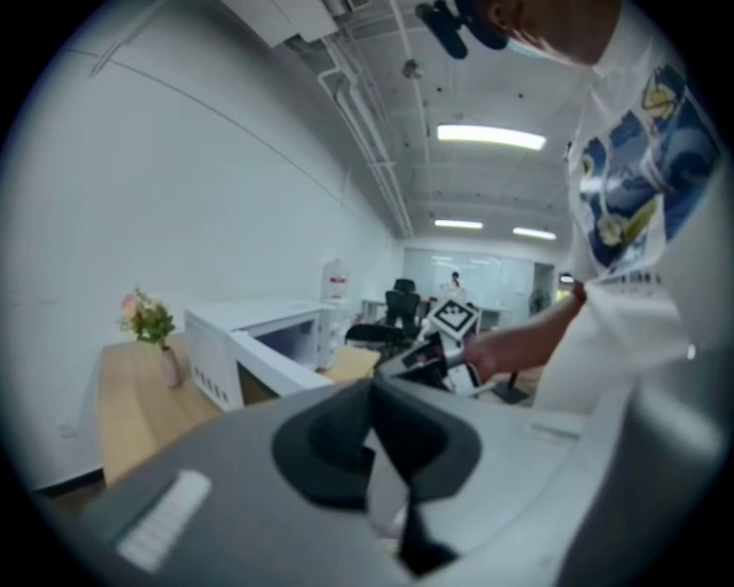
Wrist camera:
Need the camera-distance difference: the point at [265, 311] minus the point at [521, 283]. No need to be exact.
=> about -3.5 m
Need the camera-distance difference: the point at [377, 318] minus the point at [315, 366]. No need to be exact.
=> about 3.3 m
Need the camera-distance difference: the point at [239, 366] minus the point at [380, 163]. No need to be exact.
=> about -1.7 m
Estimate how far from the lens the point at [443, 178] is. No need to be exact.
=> about 3.2 m
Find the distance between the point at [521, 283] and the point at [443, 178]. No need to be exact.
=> about 3.6 m
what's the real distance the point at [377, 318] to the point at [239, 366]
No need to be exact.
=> about 3.7 m
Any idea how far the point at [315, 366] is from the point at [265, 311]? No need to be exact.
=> about 0.3 m
